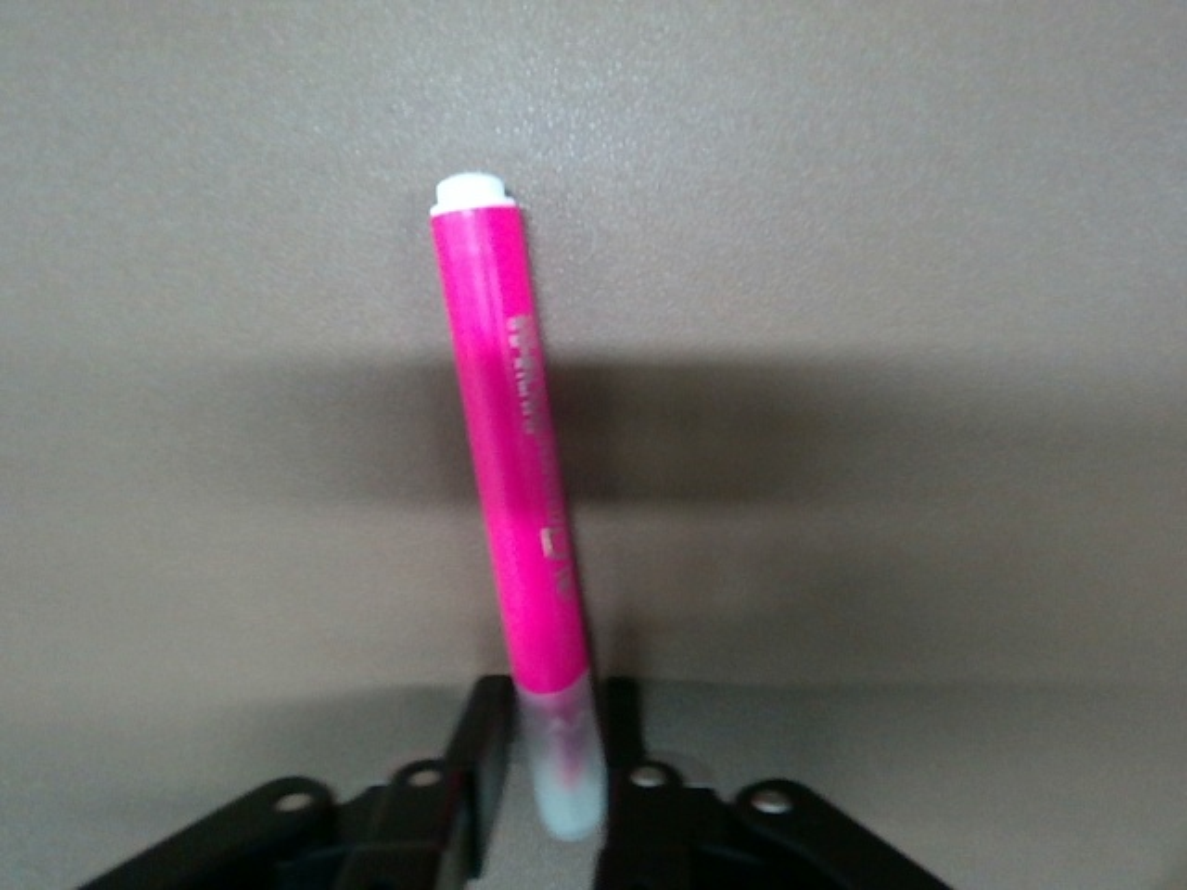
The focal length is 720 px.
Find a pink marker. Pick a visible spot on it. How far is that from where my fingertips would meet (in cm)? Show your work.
Where the fingertips would meet: pixel (554, 724), depth ≈ 16.4 cm
Pink marker: pixel (475, 217), depth ≈ 11.9 cm
Ahead = object depth - fingertip depth = 11.9 - 16.4 = -4.5 cm
Right of the fingertips ≈ -1.0 cm
Down from the fingertips ≈ -10.1 cm
Total distance = √(ahead² + right² + down²) = √((-4.5)² + (-1.0)² + (-10.1)²) = 11.1 cm
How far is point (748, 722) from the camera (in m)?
0.155
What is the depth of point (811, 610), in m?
0.148
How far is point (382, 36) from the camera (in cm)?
12.2
